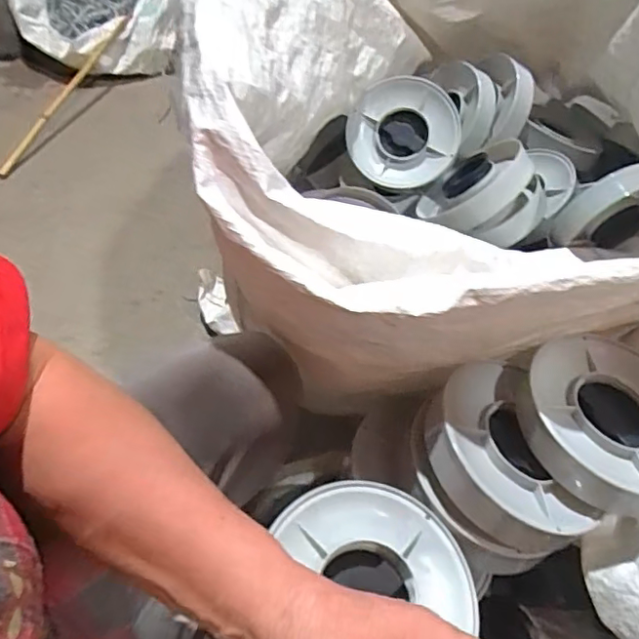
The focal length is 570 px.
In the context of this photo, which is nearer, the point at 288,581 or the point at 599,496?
the point at 288,581

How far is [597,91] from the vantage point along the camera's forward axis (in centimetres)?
76.9

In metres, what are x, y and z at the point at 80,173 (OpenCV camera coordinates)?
(-0.566, -0.359, 1.455)

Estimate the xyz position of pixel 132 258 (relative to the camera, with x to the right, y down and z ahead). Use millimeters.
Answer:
(-372, -129, 1221)

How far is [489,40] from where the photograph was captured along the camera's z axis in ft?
2.937

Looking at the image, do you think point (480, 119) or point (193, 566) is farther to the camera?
point (480, 119)

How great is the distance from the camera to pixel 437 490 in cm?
44.4

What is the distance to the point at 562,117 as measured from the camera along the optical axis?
937 mm

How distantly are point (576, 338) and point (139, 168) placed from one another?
1.188 m

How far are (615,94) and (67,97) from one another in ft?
4.966

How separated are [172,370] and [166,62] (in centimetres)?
153.3

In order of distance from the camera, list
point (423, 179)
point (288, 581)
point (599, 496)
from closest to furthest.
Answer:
point (288, 581) → point (599, 496) → point (423, 179)

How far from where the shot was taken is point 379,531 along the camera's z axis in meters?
0.419

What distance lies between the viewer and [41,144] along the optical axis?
1548 mm

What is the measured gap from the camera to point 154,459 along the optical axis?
32.9 cm

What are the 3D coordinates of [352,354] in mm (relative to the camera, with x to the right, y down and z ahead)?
(29, 27, 454)

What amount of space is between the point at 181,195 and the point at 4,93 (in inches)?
32.90

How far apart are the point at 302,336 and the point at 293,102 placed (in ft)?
0.745

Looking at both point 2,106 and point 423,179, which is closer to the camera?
point 423,179

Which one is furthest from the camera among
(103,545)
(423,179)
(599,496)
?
(423,179)

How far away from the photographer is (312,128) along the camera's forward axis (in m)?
0.613

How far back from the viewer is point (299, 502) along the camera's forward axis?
1.382ft

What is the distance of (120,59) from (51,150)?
0.457 m
